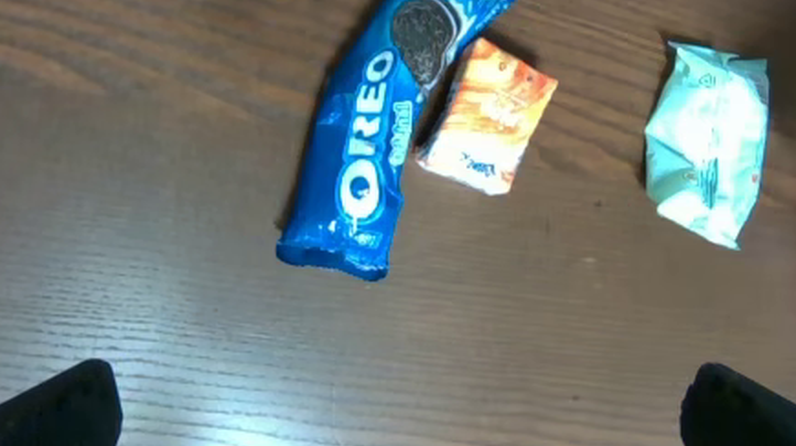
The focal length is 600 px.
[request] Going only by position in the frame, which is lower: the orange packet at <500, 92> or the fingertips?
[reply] the fingertips
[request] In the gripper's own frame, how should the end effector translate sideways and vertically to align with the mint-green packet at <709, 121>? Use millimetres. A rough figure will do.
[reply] right 189, then down 51
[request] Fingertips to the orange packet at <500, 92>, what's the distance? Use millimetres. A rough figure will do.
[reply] 241
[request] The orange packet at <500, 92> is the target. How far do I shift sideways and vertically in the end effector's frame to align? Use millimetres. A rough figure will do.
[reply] right 54, then down 22
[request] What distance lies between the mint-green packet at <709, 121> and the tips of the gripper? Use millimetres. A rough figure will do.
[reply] 334
